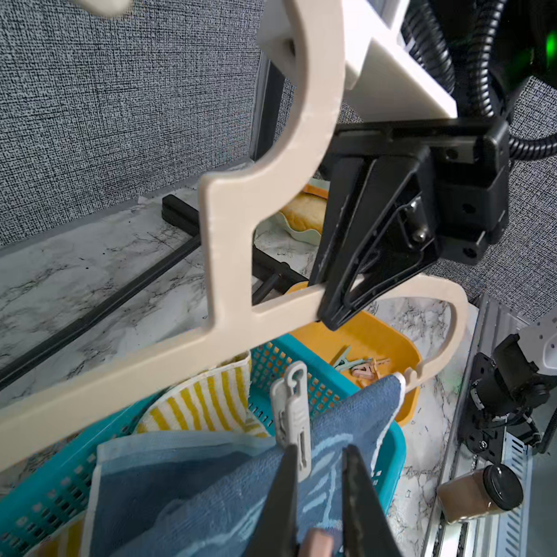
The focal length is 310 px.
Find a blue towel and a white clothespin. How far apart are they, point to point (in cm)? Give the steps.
Blue towel: pixel (185, 507), depth ≈ 14.4 cm
White clothespin: pixel (290, 387), depth ≈ 15.2 cm
Gap across the image ≈ 6.9 cm
Depth gap = 15.2 − 14.4 = 0.8 cm
Straight-line distance = √(gap across the image² + depth gap²) = √(6.9² + 0.8²) = 6.9 cm
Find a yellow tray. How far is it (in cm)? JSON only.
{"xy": [374, 341], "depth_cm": 53.3}
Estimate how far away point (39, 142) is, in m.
0.457
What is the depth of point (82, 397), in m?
0.094
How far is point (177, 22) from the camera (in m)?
0.540
